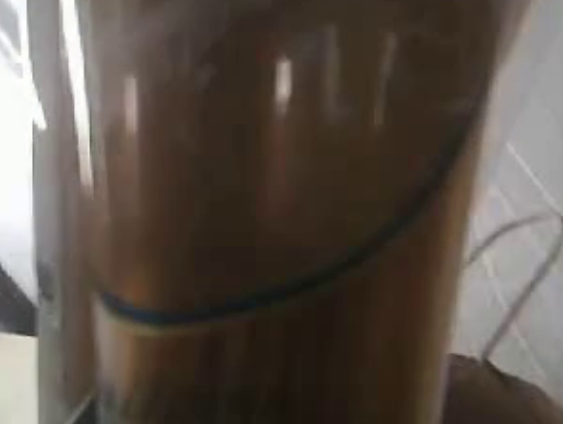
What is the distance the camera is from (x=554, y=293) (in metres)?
0.829

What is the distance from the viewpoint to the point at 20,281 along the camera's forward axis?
8.927ft

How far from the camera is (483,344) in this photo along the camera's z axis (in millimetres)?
949

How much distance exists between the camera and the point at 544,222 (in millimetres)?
777

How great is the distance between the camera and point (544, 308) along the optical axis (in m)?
0.851

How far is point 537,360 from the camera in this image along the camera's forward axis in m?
0.908

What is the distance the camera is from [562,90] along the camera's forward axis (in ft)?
2.171
